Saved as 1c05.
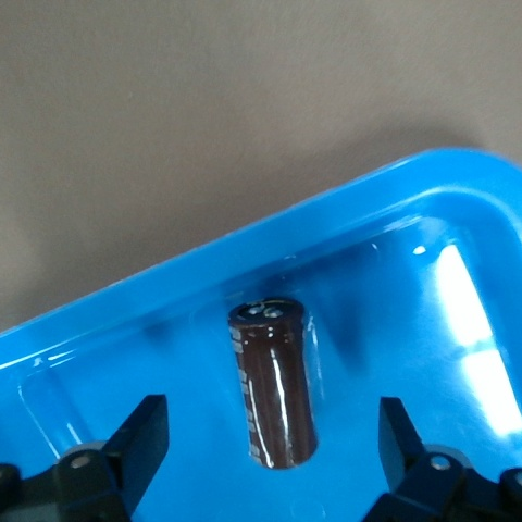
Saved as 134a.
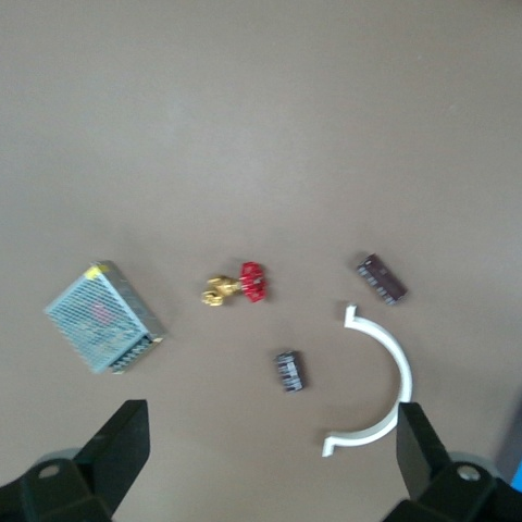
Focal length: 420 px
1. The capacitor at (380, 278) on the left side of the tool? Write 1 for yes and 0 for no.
0
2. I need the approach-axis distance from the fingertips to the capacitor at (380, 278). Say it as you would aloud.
thirty-four centimetres
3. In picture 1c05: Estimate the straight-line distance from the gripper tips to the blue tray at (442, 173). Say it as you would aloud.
eleven centimetres
